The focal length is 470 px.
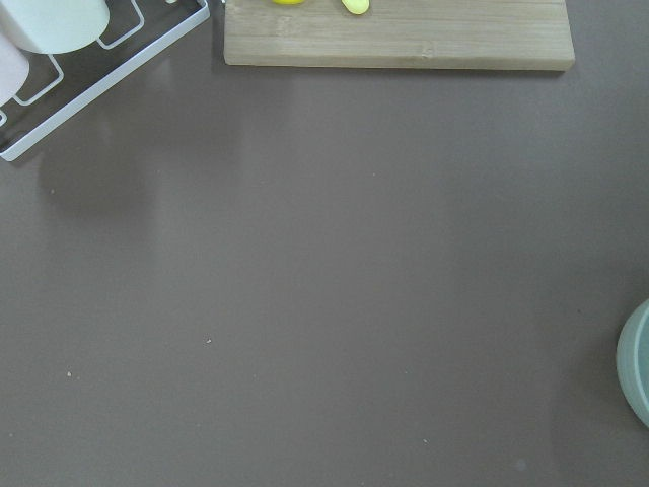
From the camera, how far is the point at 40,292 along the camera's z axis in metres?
0.37

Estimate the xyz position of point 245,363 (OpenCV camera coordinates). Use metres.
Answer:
(-0.061, 0.091, 0.365)

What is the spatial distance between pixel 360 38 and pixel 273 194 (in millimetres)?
164

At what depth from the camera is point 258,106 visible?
0.42 metres

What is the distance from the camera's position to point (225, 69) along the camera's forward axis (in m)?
0.42

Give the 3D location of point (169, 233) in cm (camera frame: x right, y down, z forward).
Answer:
(-12.6, -1.0, 38.4)

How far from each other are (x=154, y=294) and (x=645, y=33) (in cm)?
52.2

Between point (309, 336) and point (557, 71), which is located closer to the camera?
point (309, 336)

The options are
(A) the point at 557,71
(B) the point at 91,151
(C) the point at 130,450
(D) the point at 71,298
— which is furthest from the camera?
(A) the point at 557,71

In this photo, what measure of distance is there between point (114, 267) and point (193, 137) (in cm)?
12.6

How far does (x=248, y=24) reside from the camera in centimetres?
41.9

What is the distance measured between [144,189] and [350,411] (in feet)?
0.80

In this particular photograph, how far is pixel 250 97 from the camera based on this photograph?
1.369ft

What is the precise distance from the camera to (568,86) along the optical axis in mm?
442

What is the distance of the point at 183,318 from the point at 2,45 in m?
0.23

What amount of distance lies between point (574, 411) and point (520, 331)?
7.3 cm

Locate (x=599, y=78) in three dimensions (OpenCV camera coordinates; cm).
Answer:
(26.1, -15.9, 44.6)

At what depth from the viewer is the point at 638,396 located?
329 millimetres

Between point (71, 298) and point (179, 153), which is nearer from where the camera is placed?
point (71, 298)

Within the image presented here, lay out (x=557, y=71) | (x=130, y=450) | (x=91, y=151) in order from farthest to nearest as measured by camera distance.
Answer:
(x=557, y=71) → (x=91, y=151) → (x=130, y=450)

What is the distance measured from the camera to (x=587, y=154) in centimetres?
42.7

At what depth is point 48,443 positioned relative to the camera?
13.49 inches

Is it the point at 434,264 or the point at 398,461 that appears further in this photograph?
the point at 434,264
